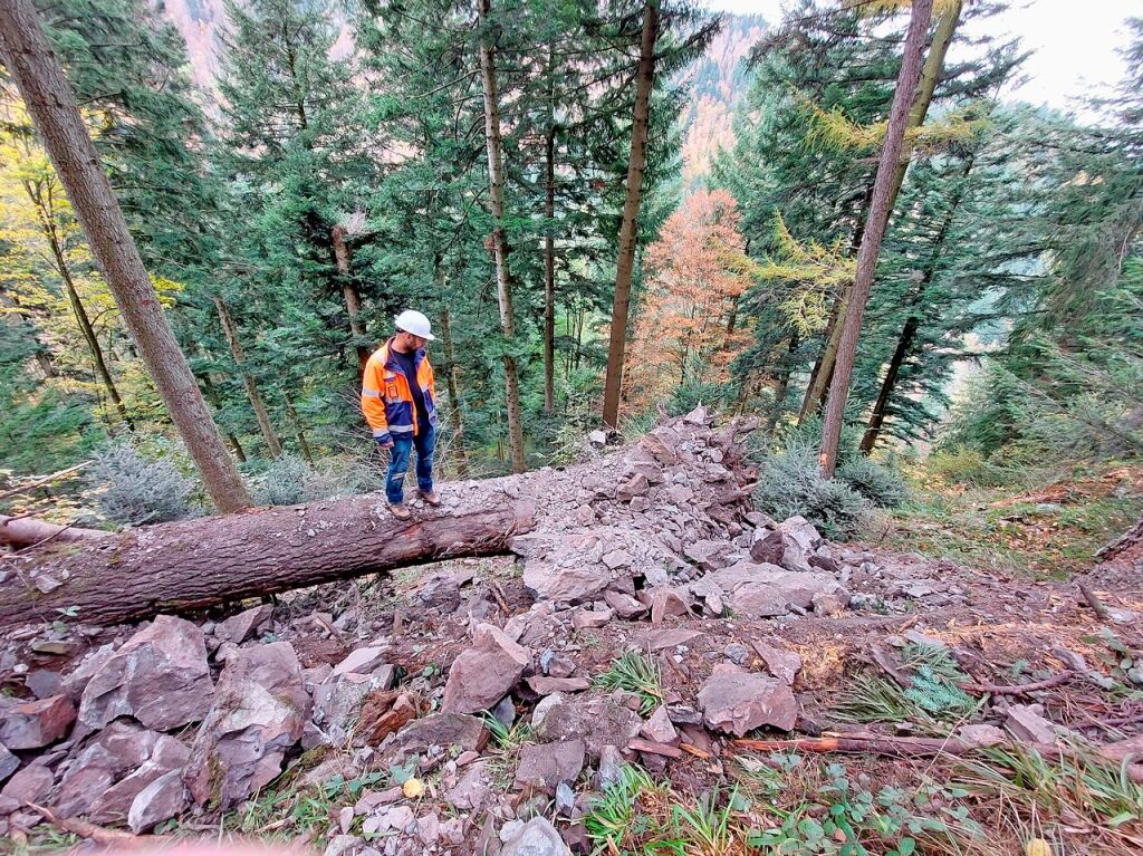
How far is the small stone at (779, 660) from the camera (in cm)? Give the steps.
Edges: (750, 644), (801, 668)
True size ≈ 33.1 cm
Size in pixels = √((801 - 750)² + (668 - 644)²) = 56 px
Focal length ≈ 420 px
Distance = focal length × true size / size in pixels = 420 × 33.1 / 56 = 248.2 cm
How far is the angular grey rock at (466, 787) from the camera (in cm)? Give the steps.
Edges: (485, 763), (451, 804)
True size ≈ 25.1 cm
Size in pixels = √((485 - 451)² + (804 - 763)²) = 53 px
Distance = focal length × true size / size in pixels = 420 × 25.1 / 53 = 198.9 cm
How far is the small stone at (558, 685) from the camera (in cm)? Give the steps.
Edges: (527, 685), (590, 685)
True size ≈ 37.7 cm
Size in pixels = 590 - 527 = 63 px
Distance = focal length × true size / size in pixels = 420 × 37.7 / 63 = 251.3 cm
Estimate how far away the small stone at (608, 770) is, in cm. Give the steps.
Edges: (613, 745), (604, 790)
True size ≈ 21.1 cm
Size in pixels = √((613 - 604)² + (790 - 745)²) = 46 px
Distance = focal length × true size / size in pixels = 420 × 21.1 / 46 = 192.7 cm
